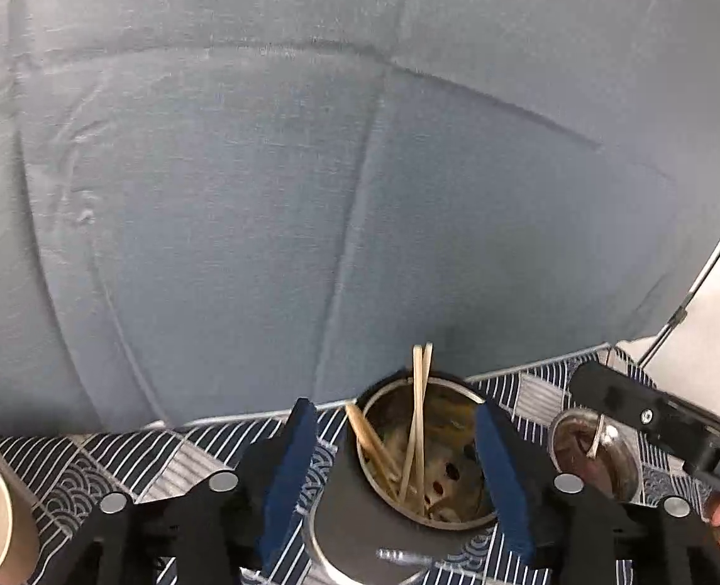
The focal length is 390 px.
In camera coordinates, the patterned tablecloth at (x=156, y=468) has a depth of 27.9 centimeters.
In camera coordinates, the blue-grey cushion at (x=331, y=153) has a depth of 19.7 centimeters.
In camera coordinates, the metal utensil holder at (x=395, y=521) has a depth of 16.6 centimeters.
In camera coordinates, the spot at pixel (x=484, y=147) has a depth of 22.4 centimeters.
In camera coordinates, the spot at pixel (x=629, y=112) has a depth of 23.4 centimeters.
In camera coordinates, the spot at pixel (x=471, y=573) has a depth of 27.2 centimeters.
